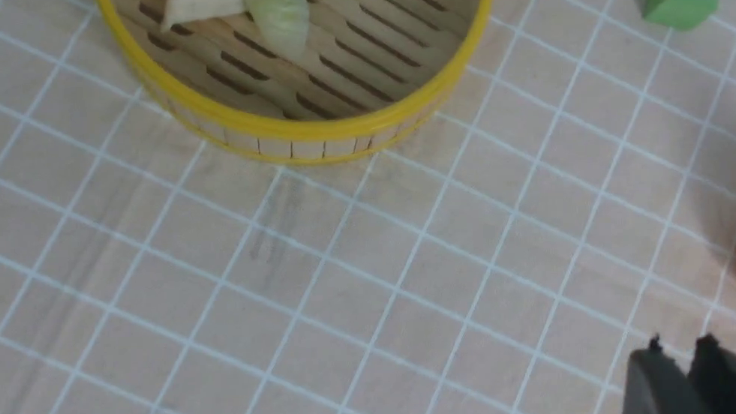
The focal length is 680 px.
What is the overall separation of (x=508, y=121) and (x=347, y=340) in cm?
17.7

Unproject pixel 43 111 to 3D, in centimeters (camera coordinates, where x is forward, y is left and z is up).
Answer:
(42.1, 19.2, 5.6)

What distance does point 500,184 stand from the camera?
436mm

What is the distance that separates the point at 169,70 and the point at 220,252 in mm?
107

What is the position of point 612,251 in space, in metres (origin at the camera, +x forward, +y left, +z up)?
(0.432, -0.158, -0.029)

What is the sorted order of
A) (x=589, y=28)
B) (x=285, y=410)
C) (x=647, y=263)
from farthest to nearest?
1. (x=589, y=28)
2. (x=647, y=263)
3. (x=285, y=410)

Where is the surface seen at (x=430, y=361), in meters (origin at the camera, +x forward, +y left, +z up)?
(0.408, -0.038, -0.094)

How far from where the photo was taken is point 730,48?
47.0cm

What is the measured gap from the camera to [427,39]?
0.416m

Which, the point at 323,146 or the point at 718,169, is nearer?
the point at 323,146

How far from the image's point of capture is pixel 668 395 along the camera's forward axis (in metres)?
0.090

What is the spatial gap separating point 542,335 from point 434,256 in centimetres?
8.4

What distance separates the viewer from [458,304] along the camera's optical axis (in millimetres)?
417

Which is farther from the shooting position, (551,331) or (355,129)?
(551,331)

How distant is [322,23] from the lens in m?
0.415

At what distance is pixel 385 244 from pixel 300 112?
95 mm

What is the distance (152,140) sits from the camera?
1.388 feet

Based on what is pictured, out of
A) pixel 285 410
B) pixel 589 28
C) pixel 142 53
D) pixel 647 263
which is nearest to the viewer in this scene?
pixel 142 53

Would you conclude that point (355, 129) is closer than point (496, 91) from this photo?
Yes

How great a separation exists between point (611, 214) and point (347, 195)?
0.173 meters

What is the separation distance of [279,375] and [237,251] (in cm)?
7.8

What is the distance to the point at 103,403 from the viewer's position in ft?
1.276

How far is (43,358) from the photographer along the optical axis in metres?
0.392
